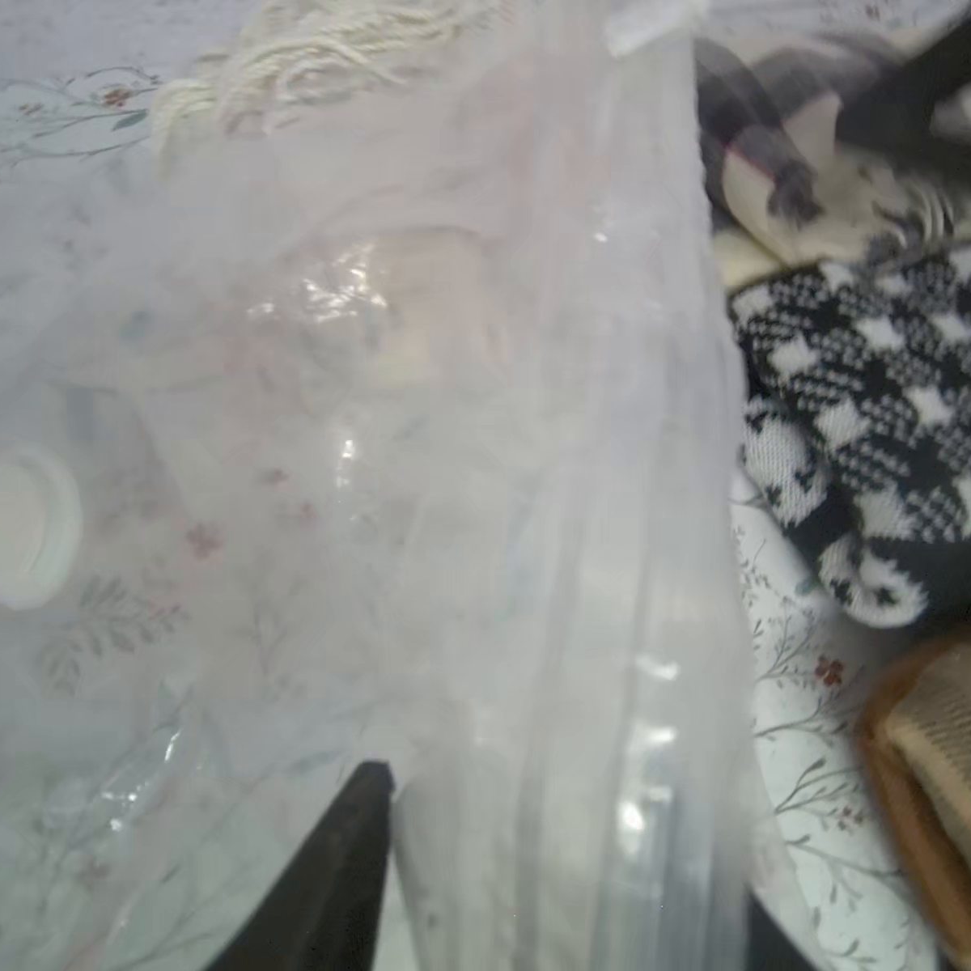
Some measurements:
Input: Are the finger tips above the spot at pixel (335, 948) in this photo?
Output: Yes
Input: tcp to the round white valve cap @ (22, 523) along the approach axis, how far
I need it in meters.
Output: About 0.145 meters
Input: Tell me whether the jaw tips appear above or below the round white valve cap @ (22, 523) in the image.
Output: Below
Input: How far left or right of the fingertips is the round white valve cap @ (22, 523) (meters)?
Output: Left: 0.224 meters
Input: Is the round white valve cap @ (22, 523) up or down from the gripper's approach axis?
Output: Down
